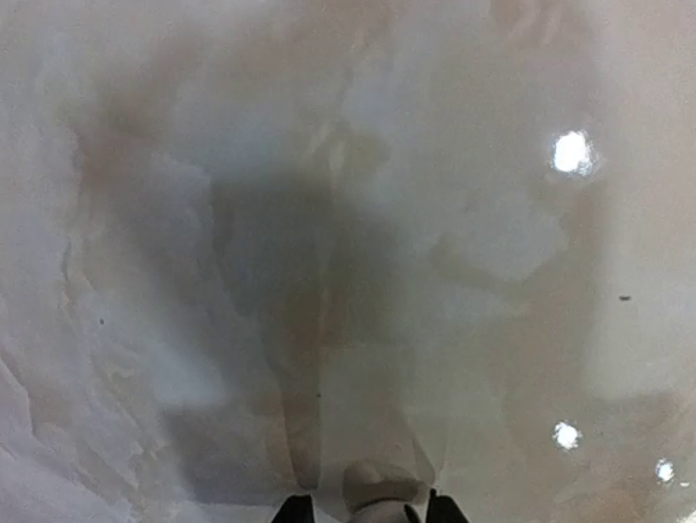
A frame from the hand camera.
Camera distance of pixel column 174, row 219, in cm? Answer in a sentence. The range from the camera to pixel column 174, row 219 is 6.3cm.
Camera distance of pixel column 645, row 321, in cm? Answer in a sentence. The range from the camera to pixel column 645, row 321 is 7.0cm.
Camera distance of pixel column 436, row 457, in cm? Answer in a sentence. The range from the camera to pixel column 436, row 457 is 8.8cm.
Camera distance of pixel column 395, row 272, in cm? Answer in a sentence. The range from the camera to pixel column 395, row 272 is 6.6cm.
